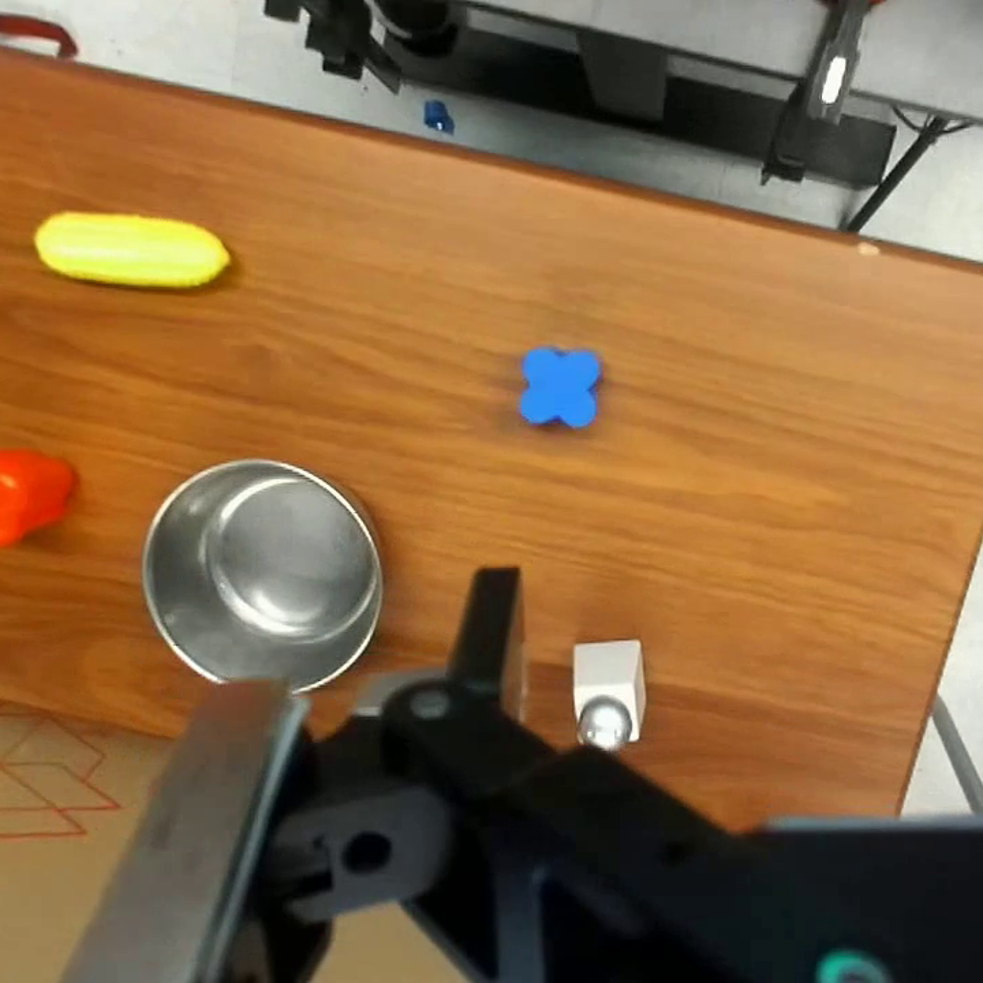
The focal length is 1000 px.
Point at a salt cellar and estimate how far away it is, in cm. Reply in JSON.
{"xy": [609, 672], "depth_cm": 49.8}
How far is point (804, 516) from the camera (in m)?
0.518
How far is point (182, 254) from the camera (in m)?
0.485
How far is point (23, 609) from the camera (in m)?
0.546
